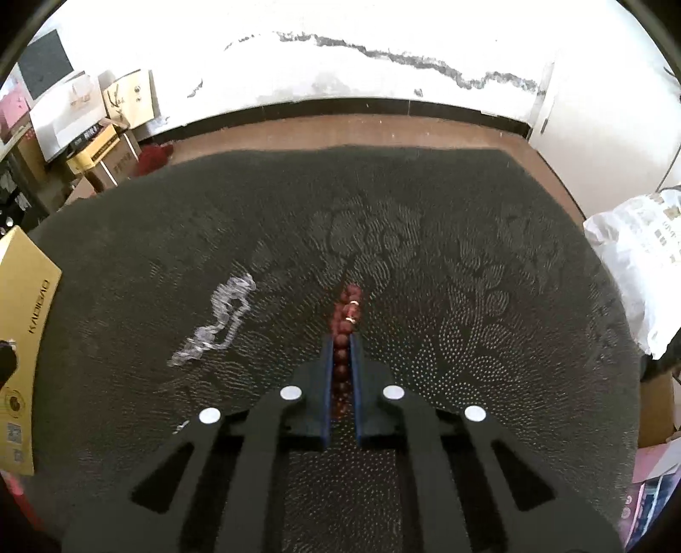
i need the depth for the point at (236, 254)
In centimeters, please. Number only.
Answer: 19.8
How far is the point at (336, 155) from me, looking through this camera (centimeters)? Number only.
Answer: 26.5
Okay, how far behind the point at (336, 147) does the point at (237, 118) sit (centimeters)? Number only.
Answer: 92.9
Which object lies further away from the lens, the point at (192, 305) or the point at (371, 140)?
Answer: point at (371, 140)
How much distance lies between the point at (336, 147) and the point at (336, 155), point to point (centimeters)? Number only.
Answer: 2.0
camera to the point at (199, 357) distance pls
In centimeters, please. Number only.
Answer: 15.4
